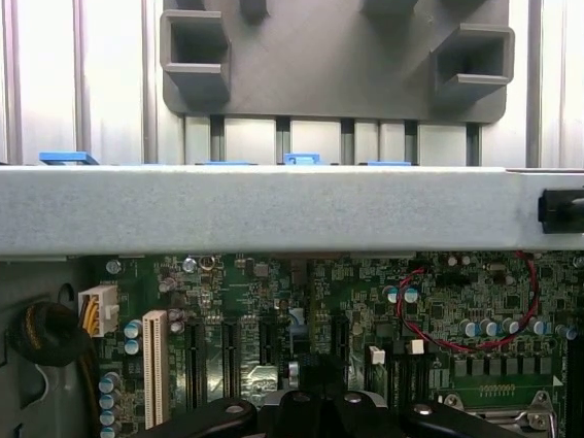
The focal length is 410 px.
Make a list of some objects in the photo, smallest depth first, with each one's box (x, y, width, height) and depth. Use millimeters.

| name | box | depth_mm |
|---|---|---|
| black cable bundle | [8, 302, 84, 65] | 166 |
| gray plastic fixture | [161, 10, 70, 95] | 220 |
| gray plastic fixture | [431, 24, 83, 84] | 228 |
| red wire | [396, 251, 143, 100] | 237 |

